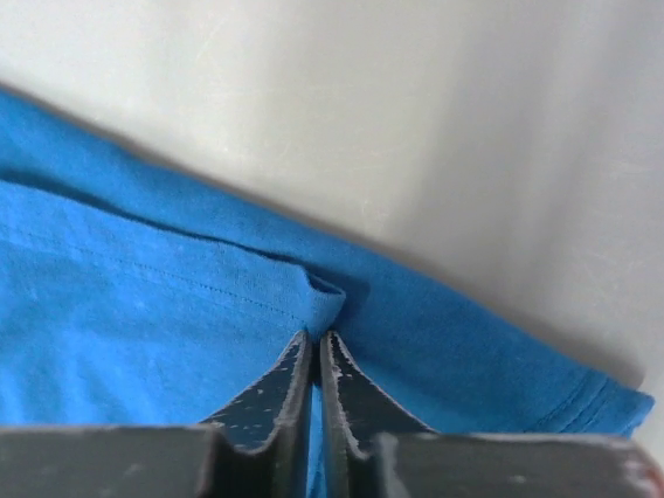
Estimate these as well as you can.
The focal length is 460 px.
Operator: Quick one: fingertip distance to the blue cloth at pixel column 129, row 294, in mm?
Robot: 74 millimetres
